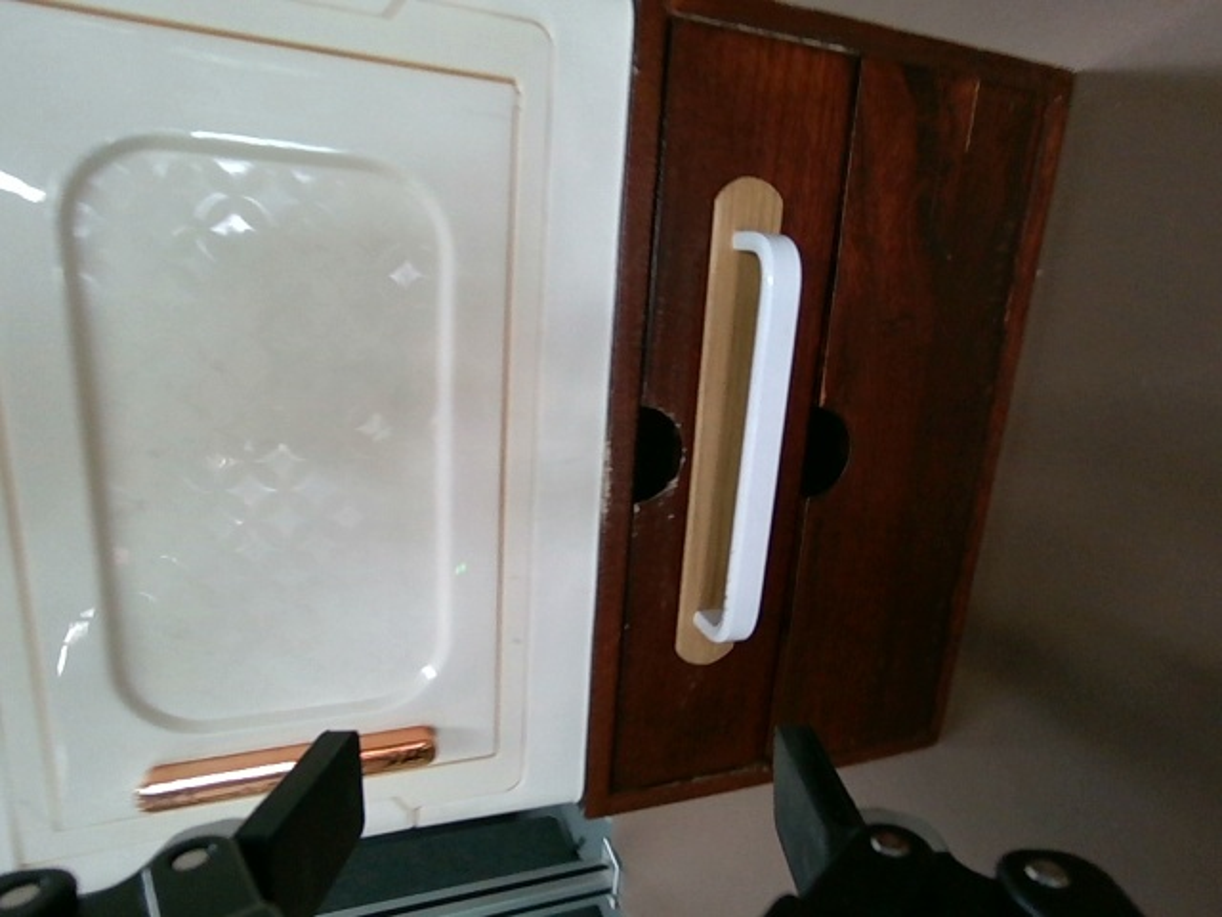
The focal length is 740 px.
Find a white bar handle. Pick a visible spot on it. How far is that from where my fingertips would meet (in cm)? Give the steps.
Where the fingertips would meet: at (561, 706), depth ~ 16.3 cm
White bar handle: at (778, 256), depth ~ 26.8 cm
Forward = object depth - fingertip depth = 26.8 - 16.3 = 10.5 cm
Right of the fingertips ~ 7.1 cm
Down from the fingertips ~ -12.9 cm
Total distance = sqrt(forward**2 + right**2 + down**2) = sqrt(10.5**2 + 7.1**2 + (-12.9)**2) = 18.1 cm
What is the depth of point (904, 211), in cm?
31.2
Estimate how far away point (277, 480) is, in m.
0.264
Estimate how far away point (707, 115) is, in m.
0.274
